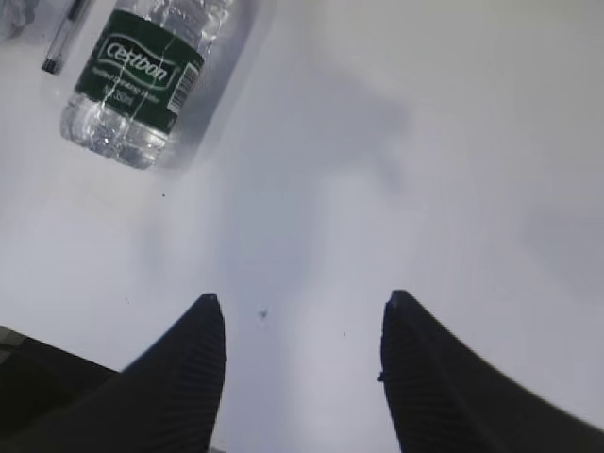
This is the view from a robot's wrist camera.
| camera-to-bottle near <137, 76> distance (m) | 0.27 |
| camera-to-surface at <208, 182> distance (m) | 0.32 |
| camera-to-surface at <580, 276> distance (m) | 0.31 |
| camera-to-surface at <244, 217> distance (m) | 0.32 |
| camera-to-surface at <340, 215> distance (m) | 0.32 |
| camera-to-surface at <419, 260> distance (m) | 0.32 |
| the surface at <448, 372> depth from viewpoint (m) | 0.08 |
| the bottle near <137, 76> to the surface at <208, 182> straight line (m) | 0.08 |
